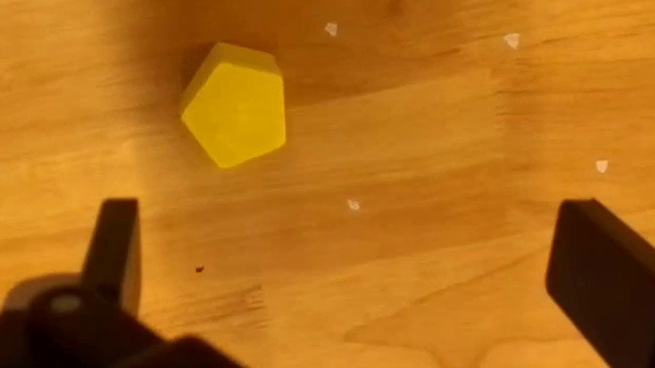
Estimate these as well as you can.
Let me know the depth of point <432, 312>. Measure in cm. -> 36.0 cm
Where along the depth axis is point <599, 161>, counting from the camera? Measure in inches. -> 13.5 in
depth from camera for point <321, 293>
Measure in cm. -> 34.9 cm
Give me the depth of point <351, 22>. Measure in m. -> 0.306 m
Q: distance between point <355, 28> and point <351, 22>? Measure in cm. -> 0.3 cm
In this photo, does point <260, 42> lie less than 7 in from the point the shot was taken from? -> nope
